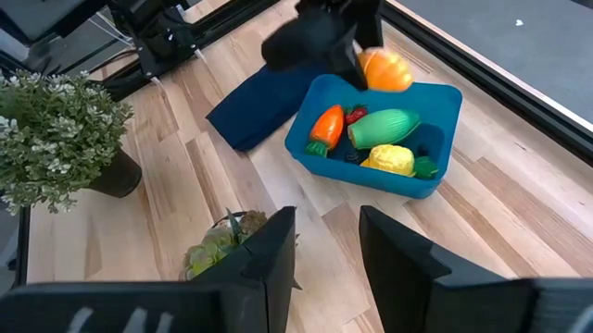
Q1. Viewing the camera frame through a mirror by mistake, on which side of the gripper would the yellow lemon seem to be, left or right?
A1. Left.

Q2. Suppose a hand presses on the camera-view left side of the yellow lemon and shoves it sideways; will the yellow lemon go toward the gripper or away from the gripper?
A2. Away from the gripper.

